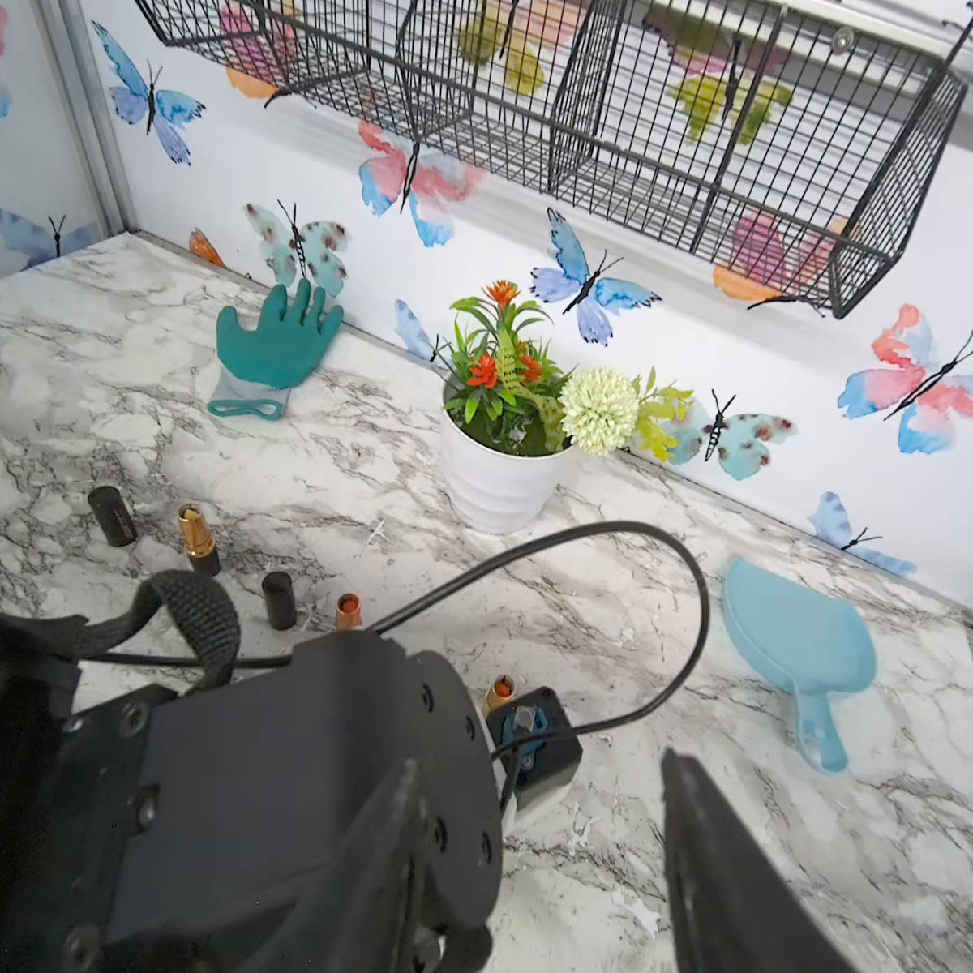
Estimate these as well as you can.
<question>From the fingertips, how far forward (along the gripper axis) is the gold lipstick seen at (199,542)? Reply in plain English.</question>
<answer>Looking down the gripper's axis, the fingertips are behind the gold lipstick seen at (199,542) by 0.275 meters.</answer>
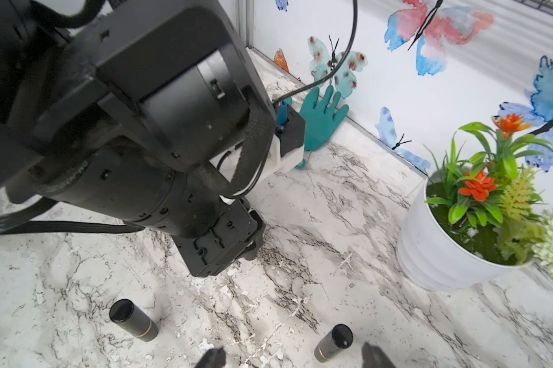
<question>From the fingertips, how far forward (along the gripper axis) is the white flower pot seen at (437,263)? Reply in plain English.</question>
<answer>Looking down the gripper's axis, the fingertips are behind the white flower pot seen at (437,263) by 0.180 meters.</answer>
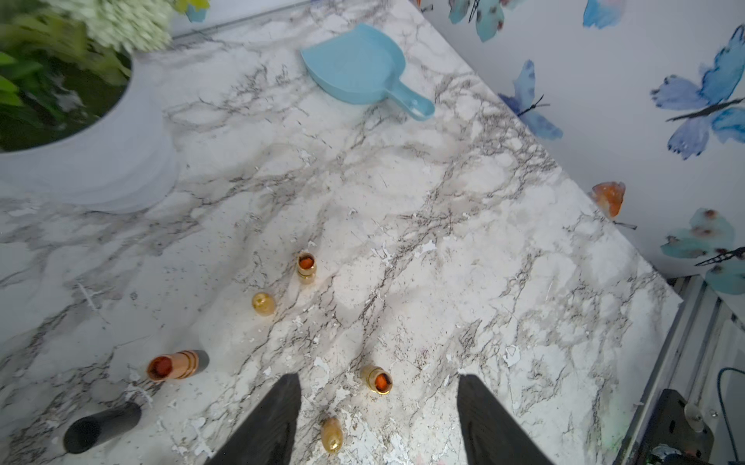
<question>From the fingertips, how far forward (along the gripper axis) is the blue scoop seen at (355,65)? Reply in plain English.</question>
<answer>Looking down the gripper's axis, the fingertips are behind the blue scoop seen at (355,65) by 0.379 meters.</answer>
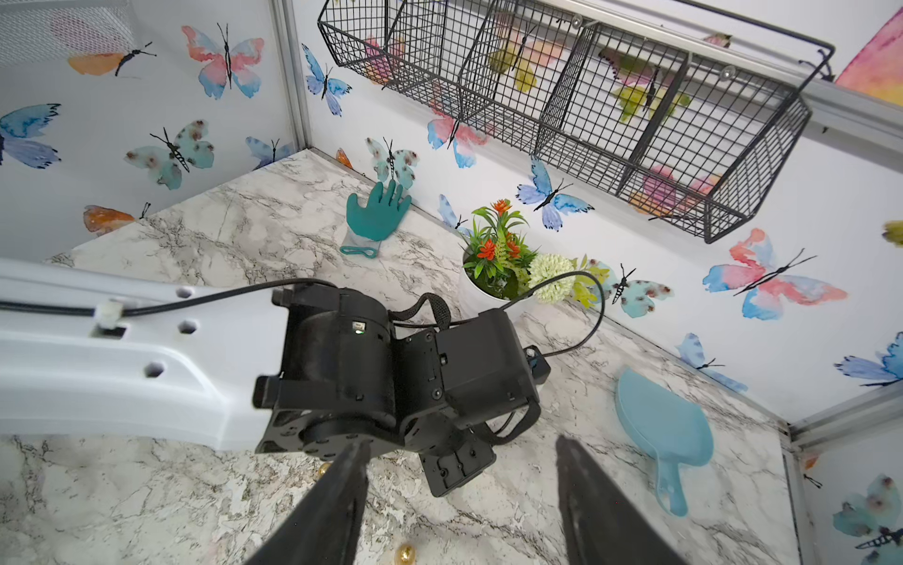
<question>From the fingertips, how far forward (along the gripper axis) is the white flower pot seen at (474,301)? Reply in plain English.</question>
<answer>Looking down the gripper's axis, the fingertips are behind the white flower pot seen at (474,301) by 0.341 meters.</answer>
